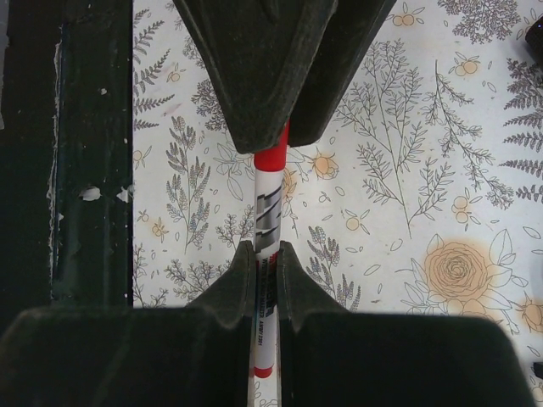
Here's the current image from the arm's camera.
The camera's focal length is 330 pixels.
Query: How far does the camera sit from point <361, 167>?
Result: about 0.246 metres
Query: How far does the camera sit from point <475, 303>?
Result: about 0.221 metres
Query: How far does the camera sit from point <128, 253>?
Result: about 0.261 metres
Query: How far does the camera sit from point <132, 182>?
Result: about 0.269 metres
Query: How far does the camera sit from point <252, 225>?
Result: about 0.249 metres
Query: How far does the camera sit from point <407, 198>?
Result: about 0.238 metres
